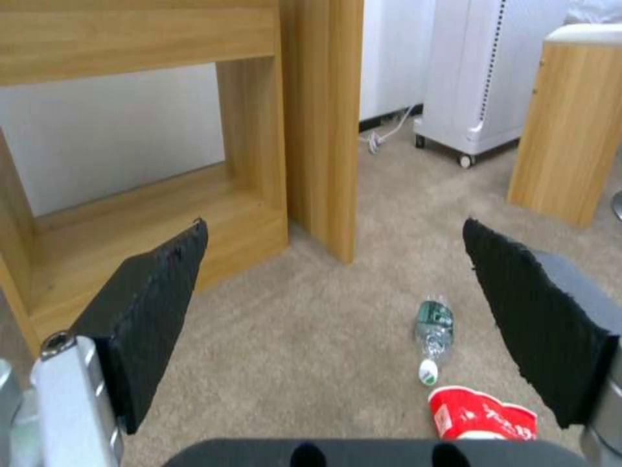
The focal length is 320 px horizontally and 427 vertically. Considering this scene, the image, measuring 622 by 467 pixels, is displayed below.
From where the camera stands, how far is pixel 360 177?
48.78 inches

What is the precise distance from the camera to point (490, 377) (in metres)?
0.570

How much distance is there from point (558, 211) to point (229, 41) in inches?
40.51

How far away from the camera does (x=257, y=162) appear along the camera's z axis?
88.5cm

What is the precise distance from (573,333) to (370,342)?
0.578 metres

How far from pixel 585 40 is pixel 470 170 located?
0.478m

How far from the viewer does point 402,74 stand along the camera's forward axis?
174.7 cm

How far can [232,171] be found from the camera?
105.3cm

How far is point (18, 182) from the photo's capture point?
75.2 centimetres

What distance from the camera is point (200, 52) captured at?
2.022 feet

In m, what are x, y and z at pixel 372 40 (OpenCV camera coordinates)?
(0.295, -0.707, 1.549)

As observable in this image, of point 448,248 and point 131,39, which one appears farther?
point 448,248

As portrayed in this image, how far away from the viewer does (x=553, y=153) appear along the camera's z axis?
952mm

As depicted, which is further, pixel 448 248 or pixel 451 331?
pixel 448 248

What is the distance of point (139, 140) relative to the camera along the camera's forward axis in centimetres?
104.0

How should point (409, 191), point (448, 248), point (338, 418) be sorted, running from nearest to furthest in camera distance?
point (338, 418) < point (448, 248) < point (409, 191)

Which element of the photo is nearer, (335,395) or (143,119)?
(335,395)

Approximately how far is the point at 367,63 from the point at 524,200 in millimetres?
888

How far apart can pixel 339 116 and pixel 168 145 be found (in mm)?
697

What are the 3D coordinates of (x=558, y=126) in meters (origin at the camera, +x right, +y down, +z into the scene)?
(0.735, -0.233, 0.929)

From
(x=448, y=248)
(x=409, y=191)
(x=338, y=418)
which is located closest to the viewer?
(x=338, y=418)

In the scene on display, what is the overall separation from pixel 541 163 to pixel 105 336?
1.199 m

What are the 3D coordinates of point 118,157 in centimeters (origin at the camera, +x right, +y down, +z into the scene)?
(-63.3, -18.1, 101.9)
